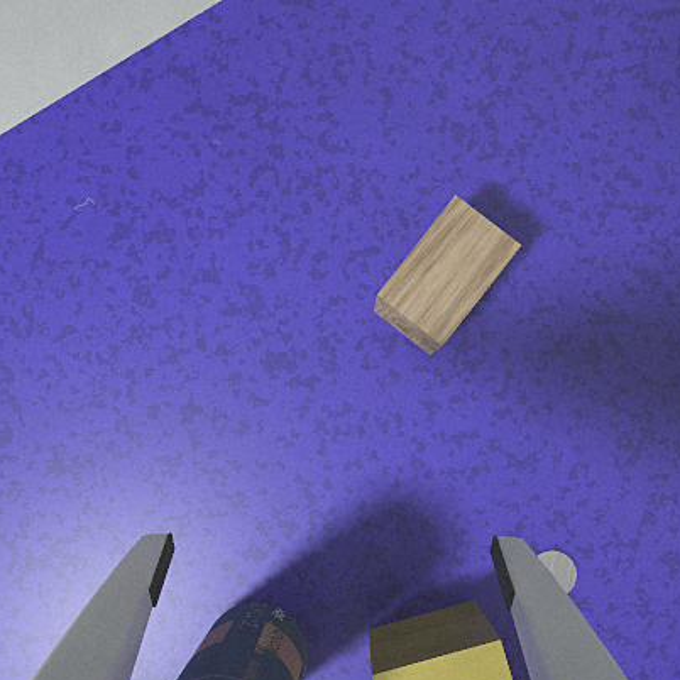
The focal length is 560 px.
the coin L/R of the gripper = right
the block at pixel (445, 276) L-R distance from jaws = right 5.0 cm
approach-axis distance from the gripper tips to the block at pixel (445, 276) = 14.1 cm
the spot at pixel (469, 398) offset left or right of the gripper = right 6.9 cm
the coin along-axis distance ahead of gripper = 9.5 cm
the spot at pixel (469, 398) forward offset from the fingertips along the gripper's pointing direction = 14.5 cm
